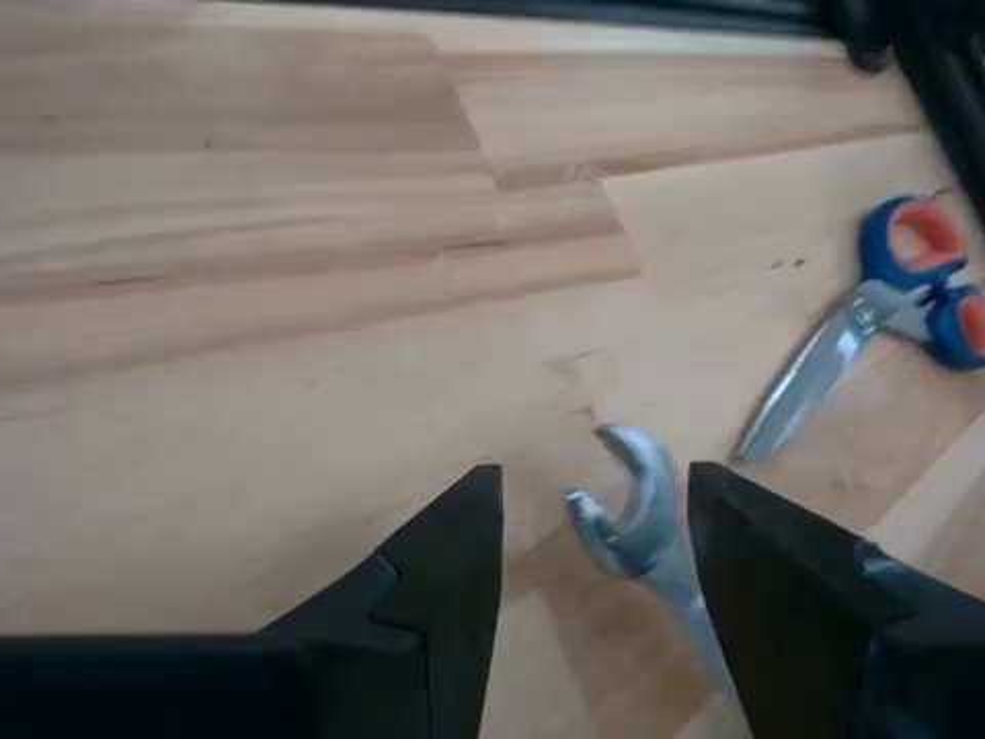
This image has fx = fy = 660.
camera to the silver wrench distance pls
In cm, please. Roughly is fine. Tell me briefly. I'd estimate 15 cm.
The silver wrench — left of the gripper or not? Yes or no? no
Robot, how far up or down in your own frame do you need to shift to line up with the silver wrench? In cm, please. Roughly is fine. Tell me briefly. It's 3 cm down.
